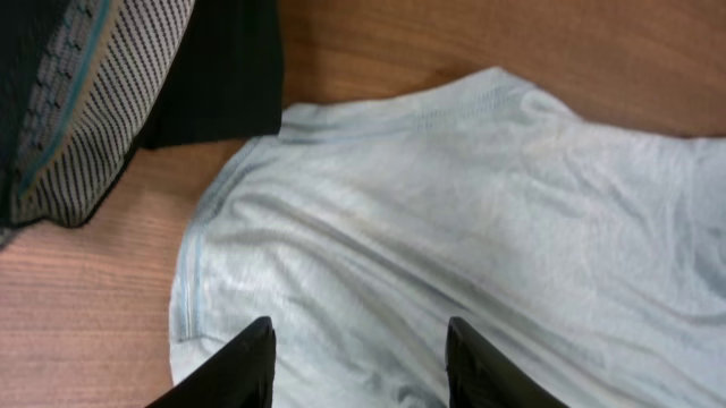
What's the range from the camera to the cloth at (437, 204) in centimeters? Digits only. 22.9
What's the lateral misalignment of the cloth at (437, 204) relative to the jaws in centimeters? Digits only. Count right as positive. 4.6
